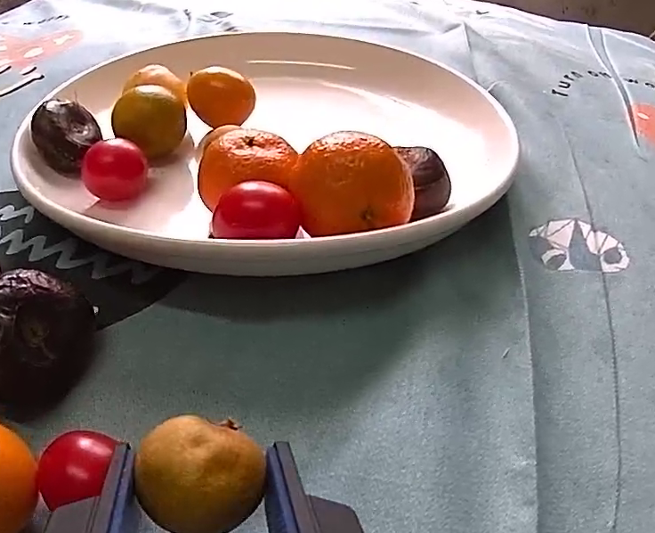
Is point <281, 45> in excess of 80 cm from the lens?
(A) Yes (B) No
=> (B)
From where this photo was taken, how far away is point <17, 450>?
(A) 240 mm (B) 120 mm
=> (B)
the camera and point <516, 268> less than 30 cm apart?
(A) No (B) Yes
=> (B)
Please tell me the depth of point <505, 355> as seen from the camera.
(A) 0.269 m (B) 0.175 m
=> (B)
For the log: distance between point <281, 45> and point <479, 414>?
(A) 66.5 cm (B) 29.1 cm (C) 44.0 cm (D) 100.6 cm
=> (B)
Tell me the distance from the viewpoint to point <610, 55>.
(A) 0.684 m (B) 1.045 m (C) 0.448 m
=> (C)
